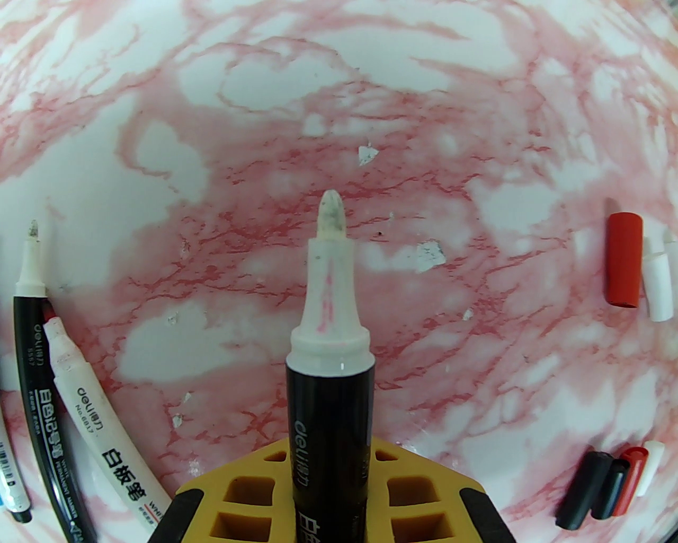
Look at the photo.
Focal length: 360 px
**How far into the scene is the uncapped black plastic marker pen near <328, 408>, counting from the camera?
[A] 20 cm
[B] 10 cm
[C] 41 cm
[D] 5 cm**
D

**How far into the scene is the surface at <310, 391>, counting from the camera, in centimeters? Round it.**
5 cm

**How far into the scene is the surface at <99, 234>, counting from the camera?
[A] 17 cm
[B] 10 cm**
B

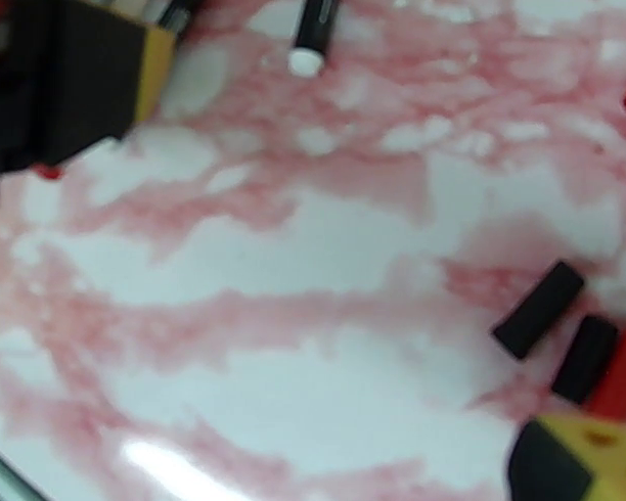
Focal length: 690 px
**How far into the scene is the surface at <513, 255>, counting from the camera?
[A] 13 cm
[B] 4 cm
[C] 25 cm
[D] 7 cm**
C

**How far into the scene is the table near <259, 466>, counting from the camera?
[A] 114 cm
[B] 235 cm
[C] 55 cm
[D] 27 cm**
D

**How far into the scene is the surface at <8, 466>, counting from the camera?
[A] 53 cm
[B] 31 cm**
B

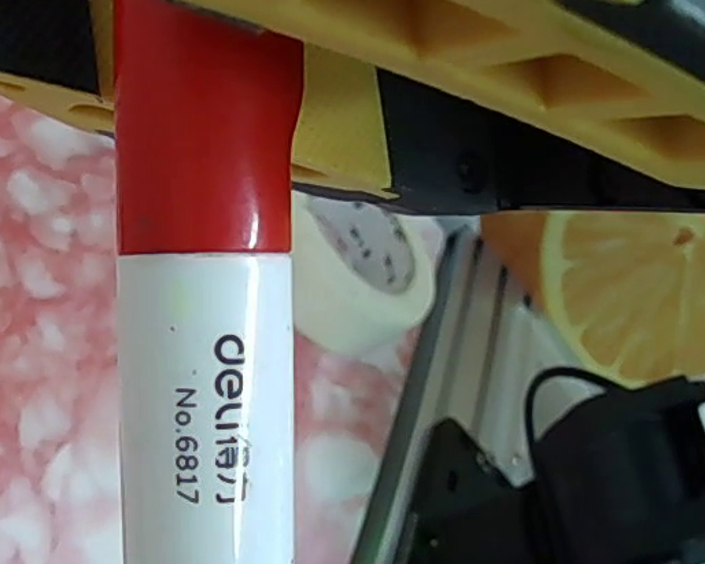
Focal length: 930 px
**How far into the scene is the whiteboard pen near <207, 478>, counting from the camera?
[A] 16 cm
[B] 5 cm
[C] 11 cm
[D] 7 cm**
D

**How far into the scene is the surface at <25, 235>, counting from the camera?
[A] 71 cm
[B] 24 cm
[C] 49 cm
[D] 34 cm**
D

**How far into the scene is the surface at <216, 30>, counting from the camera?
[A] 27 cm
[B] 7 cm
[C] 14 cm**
B

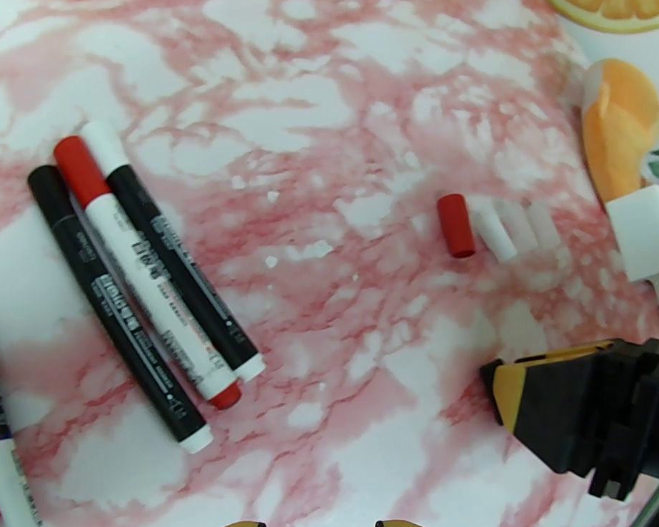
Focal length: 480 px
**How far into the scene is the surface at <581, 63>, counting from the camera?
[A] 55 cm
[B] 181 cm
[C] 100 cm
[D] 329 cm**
A

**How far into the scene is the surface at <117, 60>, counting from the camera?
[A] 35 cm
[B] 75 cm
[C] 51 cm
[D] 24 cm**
D

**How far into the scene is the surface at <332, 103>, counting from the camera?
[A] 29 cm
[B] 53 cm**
A

